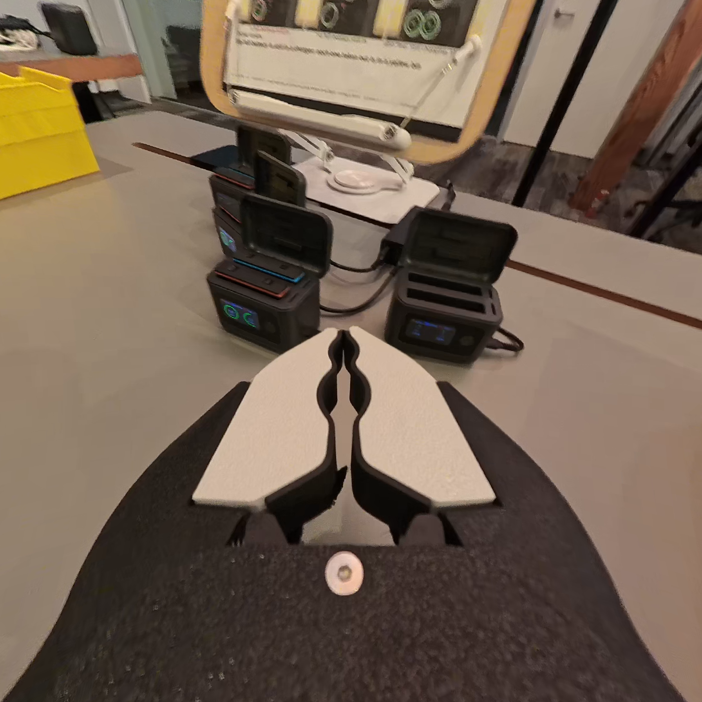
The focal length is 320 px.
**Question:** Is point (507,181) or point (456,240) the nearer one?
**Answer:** point (456,240)

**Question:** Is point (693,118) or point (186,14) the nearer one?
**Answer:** point (693,118)

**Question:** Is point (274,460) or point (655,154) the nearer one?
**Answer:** point (274,460)

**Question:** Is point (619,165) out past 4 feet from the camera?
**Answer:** yes

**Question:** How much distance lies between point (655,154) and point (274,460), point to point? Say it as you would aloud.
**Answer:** fourteen feet

